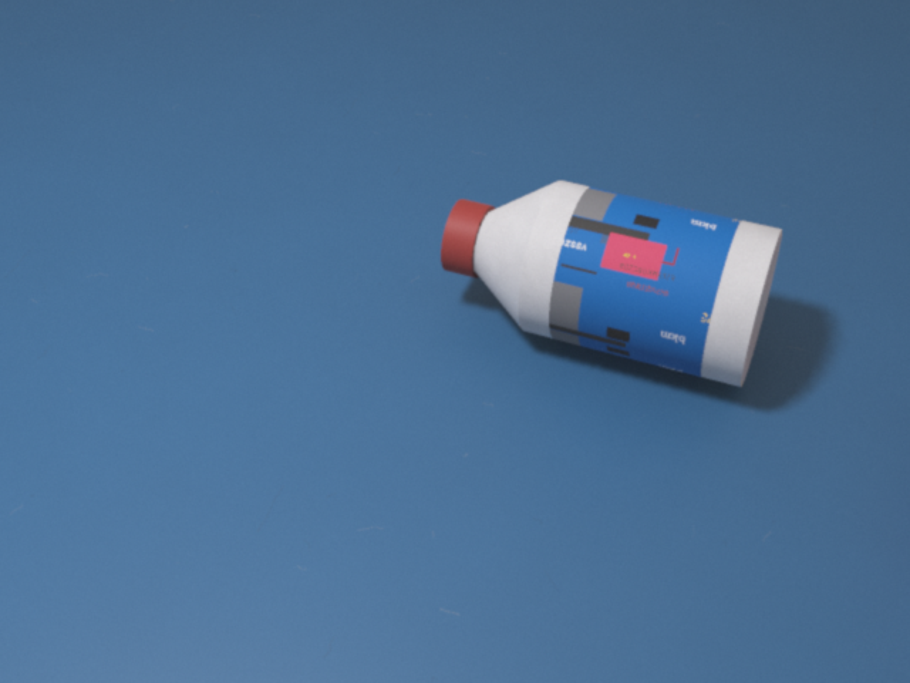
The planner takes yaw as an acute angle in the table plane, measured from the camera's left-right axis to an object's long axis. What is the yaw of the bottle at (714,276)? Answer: About 22 degrees
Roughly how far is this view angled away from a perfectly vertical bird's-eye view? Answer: About 47 degrees
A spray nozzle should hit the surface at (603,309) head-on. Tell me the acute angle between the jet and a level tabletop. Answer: About 13 degrees
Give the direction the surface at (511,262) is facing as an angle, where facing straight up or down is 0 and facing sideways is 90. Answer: About 67 degrees
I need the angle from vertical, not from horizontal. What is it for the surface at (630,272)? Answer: About 43 degrees
